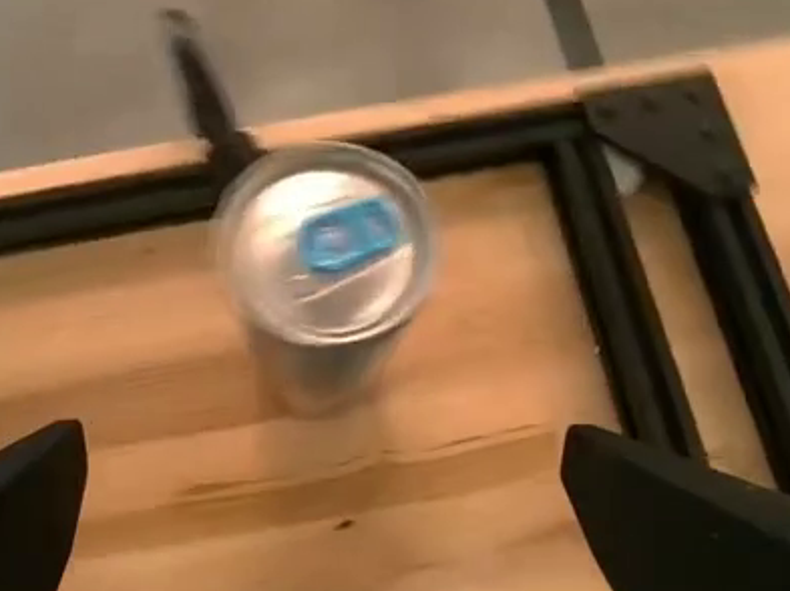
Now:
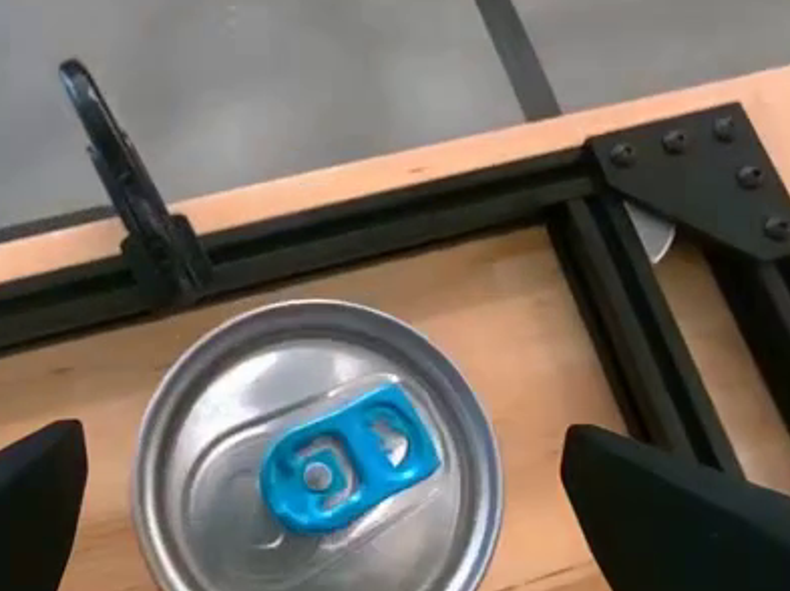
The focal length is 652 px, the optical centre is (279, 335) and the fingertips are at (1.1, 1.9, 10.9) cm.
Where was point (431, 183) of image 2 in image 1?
[447, 121]
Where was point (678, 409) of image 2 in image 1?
[629, 310]
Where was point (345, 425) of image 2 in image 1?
[349, 216]
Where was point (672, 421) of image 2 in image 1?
[623, 319]
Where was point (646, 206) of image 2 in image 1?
[623, 149]
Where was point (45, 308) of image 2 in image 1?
[138, 199]
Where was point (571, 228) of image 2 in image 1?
[559, 163]
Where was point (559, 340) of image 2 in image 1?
[543, 255]
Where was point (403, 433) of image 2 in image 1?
[382, 224]
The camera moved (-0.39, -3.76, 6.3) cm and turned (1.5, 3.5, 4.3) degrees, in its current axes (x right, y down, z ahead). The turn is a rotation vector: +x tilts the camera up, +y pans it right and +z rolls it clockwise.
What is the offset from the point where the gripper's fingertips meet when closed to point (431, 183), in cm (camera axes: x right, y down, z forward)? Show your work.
Same point in image 1: (447, 121)
Lens distortion: small
Corrected for the turn = (447, 121) rotated by (-1.5, -3.5, -4.3) degrees = (389, 132)
Disparity in y = 132 - 183 = -51 px
Pixels from centre = 132 - 335 = -203 px
Depth = (focal length * move down - pixels from centre * move ahead) / disparity = (652 * (-3.76) - (-203) * 6.3) / (-51) = (-2451.52 - (-1278.9)) / (-51) = -1172.62 / (-51) = 23.0 cm
Right of the camera = (x - centre x) * depth / focal length = (431 - 279) * 23.0 / 652 = 5.4 cm
Down from the camera = (y - centre y) * depth / focal length = (183 - 335) * 23.0 / 652 = -5.4 cm
From the fingertips = (right, down, depth) - fingertips = (5.4, -5.4, 23.0) - (1.1, 1.9, 10.9) = (4.3, -7.3, 12.1) cm
Would the fingertips close on that exact spot? no
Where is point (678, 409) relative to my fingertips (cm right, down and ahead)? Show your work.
Same point in image 1: (629, 310)
Lens distortion: small
Corrected for the turn = (629, 310) rotated by (-1.5, -3.5, -4.3) degrees = (577, 304)
Disparity in y = 304 - 409 = -105 px
Pixels from centre = 304 - 335 = -31 px
Depth = (focal length * move down - pixels from centre * move ahead) / disparity = (652 * (-3.76) - (-31) * 6.3) / (-105) = (-2451.52 - (-195.3)) / (-105) = -2256.22 / (-105) = 21.5 cm
Right of the camera: about 13.3 cm
Down from the camera: about 2.5 cm
From the fingertips = (right, down, depth) - fingertips = (13.3, 2.5, 21.5) - (1.1, 1.9, 10.9) = (12.2, 0.6, 10.6) cm
Would the fingertips close on that exact spot? no
